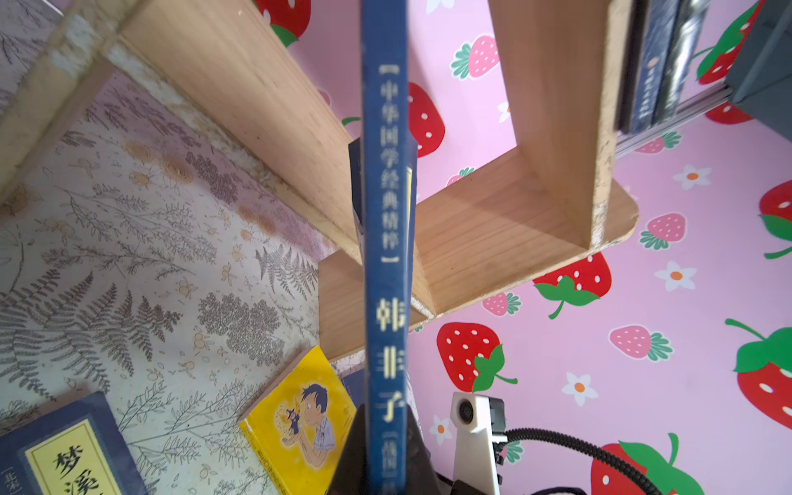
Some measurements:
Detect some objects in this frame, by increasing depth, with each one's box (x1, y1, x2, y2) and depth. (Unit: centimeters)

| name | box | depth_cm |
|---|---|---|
| yellow book | [239, 346, 356, 495] | 36.1 |
| wooden shelf | [0, 0, 638, 358] | 37.3 |

